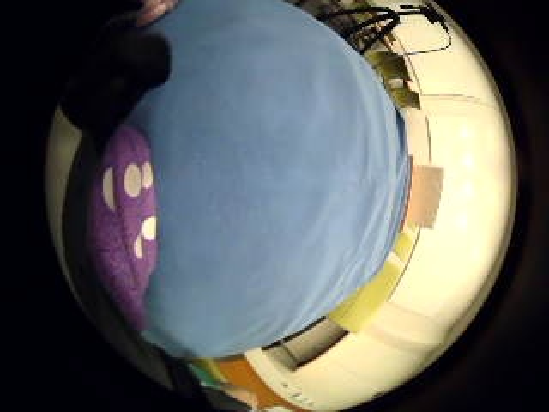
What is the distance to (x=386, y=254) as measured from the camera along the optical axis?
28.1 centimetres
